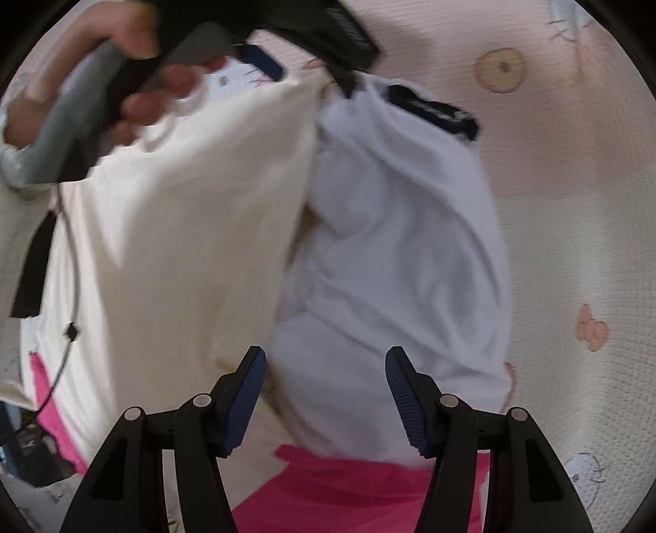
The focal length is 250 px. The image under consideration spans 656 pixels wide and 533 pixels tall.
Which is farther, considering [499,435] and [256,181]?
[256,181]

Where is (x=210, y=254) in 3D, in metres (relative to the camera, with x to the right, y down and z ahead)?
(-0.119, -0.024, 0.238)

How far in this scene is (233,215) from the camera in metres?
0.24

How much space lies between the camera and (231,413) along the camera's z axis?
0.07 meters

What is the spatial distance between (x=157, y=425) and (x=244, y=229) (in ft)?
0.65

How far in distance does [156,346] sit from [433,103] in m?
0.39

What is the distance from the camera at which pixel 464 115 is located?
6.33 inches

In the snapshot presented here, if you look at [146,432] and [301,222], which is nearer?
[146,432]

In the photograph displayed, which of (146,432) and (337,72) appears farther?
(337,72)

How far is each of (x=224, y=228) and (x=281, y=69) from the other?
0.578 feet

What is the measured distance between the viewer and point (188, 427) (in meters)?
0.06

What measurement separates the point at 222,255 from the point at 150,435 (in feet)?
0.65

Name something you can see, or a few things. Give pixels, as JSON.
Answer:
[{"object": "cream garment", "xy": [184, 204]}, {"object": "cream quilted cover", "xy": [574, 266]}, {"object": "white garment", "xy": [390, 246]}, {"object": "pink garment", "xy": [348, 492]}, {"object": "black cable", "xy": [76, 287]}]

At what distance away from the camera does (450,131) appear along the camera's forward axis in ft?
0.56

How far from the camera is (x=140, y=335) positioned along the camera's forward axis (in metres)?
0.25

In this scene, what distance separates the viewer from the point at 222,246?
0.773ft

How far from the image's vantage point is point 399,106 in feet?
0.61

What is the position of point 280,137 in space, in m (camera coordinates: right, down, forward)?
(-0.050, -0.151, 0.239)
